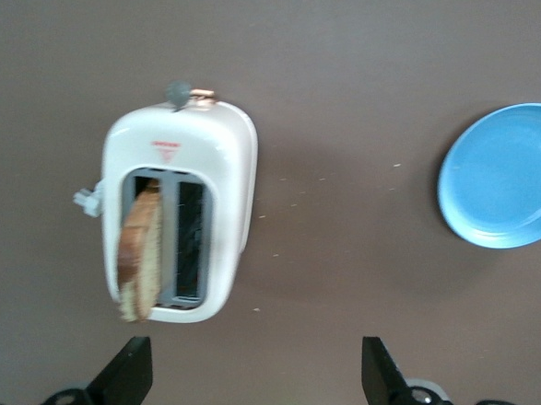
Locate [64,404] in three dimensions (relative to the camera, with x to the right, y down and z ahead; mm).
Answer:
(-59, 58, 102)

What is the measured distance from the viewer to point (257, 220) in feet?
1.687

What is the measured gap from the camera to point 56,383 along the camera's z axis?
0.626m

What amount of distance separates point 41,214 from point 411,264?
0.551 metres

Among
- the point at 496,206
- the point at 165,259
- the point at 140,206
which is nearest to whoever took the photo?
the point at 140,206

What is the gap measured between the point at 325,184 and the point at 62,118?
36.2 cm

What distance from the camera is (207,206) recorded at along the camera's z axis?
0.339 metres

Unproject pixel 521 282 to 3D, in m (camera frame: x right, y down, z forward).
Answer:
(0.387, 0.123, 0.534)

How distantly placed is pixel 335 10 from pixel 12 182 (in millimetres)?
492

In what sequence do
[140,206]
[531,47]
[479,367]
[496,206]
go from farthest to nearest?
[479,367], [496,206], [531,47], [140,206]

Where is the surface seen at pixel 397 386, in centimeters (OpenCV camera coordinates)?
(4.1, 5.9, 11.1)

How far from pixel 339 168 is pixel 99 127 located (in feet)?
1.070

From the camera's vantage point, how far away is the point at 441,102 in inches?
17.88

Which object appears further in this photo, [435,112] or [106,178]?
[435,112]

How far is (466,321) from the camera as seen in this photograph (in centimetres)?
56.0

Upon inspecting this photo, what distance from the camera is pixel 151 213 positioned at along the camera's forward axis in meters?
0.315

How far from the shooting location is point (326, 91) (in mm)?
455

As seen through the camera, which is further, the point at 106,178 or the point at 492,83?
the point at 492,83

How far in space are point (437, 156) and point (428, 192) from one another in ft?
0.168

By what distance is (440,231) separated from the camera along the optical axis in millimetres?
511

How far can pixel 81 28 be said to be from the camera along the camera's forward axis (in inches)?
17.40

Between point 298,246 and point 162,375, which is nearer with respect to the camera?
point 298,246

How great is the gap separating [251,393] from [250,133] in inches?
18.08
